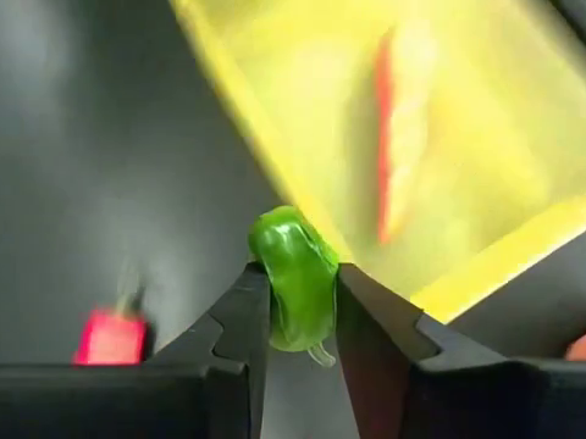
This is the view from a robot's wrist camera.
Prompt: please estimate depth for point <535, 32>
I need it in cm. Just the number.
Response: 31.5

Prompt: Say which is nearer to the lens: point <418, 115> or point <274, 17>.
Response: point <418, 115>

Prompt: depth from camera for point <150, 122>
I need it in cm. Just the number.
Response: 28.0

Prompt: How far into the scene is point <125, 79>, counting from the camera (cm)? Just the number.
Response: 28.5

Prompt: distance from point <535, 32> to point <418, 115> (cm)? Just the number.
Response: 14.2

